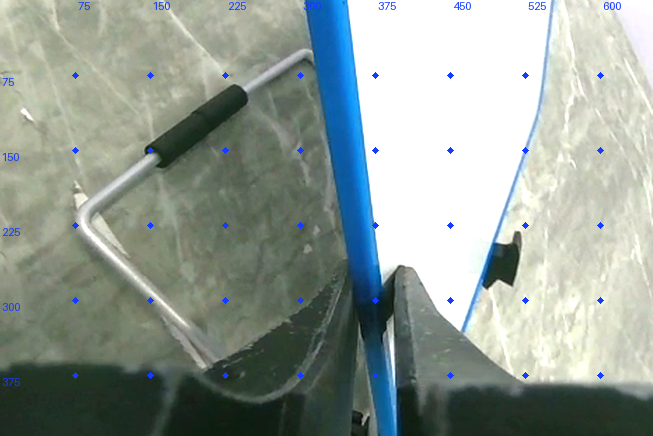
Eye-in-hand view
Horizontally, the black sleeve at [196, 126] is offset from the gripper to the left.
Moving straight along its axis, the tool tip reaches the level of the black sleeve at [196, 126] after 8.9 cm.
